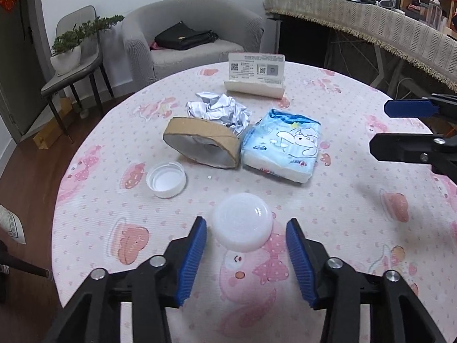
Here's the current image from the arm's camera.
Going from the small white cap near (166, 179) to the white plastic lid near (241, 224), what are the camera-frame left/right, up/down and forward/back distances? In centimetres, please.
Right by 6cm, then down by 3cm, then back by 2cm.
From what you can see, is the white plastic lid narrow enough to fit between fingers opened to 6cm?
Yes.
